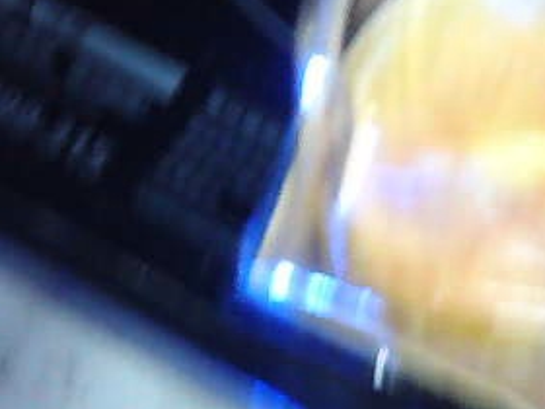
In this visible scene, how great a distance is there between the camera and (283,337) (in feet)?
0.534

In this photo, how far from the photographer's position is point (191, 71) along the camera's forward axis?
0.588ft

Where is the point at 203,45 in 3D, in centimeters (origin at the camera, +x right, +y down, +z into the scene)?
(-1.4, -3.2, 18.1)

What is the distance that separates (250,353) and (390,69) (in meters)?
0.063

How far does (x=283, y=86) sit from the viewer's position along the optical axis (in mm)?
178

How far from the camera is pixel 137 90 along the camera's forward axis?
0.179 m

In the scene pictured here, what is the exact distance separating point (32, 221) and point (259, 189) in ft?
0.139

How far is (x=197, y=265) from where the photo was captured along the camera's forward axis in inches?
6.57

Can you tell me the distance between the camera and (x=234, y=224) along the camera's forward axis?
0.168m

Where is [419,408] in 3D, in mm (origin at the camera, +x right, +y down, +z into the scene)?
(26, 36, 157)

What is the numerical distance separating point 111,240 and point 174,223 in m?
0.012

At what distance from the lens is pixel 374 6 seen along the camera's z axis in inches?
4.93

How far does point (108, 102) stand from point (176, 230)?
0.030 meters

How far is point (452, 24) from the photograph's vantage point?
122mm

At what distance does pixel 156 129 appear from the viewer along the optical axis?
0.175 meters

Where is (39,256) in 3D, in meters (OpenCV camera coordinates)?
(-0.042, 0.009, 0.171)
